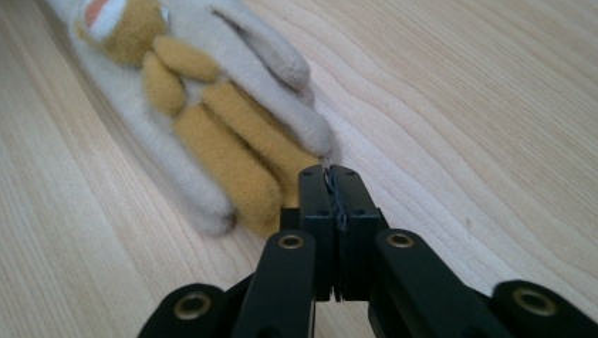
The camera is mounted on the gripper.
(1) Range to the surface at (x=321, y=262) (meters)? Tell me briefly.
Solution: The distance between the lens and the surface at (x=321, y=262) is 0.077 meters.
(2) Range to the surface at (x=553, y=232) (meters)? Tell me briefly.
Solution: The distance between the lens and the surface at (x=553, y=232) is 0.151 meters.
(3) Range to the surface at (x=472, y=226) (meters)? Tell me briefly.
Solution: The distance between the lens and the surface at (x=472, y=226) is 0.152 meters.
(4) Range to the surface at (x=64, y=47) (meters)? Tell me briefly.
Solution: The distance between the lens and the surface at (x=64, y=47) is 0.197 meters.
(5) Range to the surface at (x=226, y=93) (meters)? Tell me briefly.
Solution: The distance between the lens and the surface at (x=226, y=93) is 0.143 meters.
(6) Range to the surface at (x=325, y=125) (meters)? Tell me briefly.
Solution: The distance between the lens and the surface at (x=325, y=125) is 0.151 meters.
